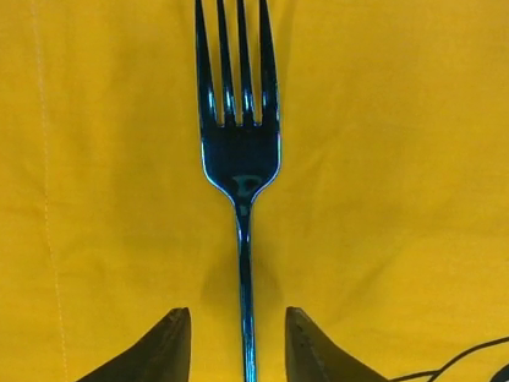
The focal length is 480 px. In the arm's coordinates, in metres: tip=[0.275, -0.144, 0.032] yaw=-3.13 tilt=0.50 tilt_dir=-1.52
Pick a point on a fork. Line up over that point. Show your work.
Fork: at (241, 147)
Spot straight below the gripper: (237, 299)
Error right in the image ≈ 0.002 m
Error up in the image ≈ 0.051 m
Image right, in the arm's axes = (cos(yaw), sin(yaw)) = (cos(-3.13), sin(-3.13)) = (-1.000, -0.012)
Image up, in the arm's axes = (-sin(yaw), cos(yaw)) = (0.012, -1.000)
Move = error right × image right + error up × image up = 0.002 × (-1.000, -0.012) + 0.051 × (0.012, -1.000) = (-0.001, -0.051) m
Goal = tip + move = (0.275, -0.144) + (-0.001, -0.051) = (0.274, -0.195) m
Distance to move = √((-0.001)² + (-0.051)²) = 0.051 m
Lined up to begin with (within 0.02 m)? 0.051 ≥ 0.02, so no
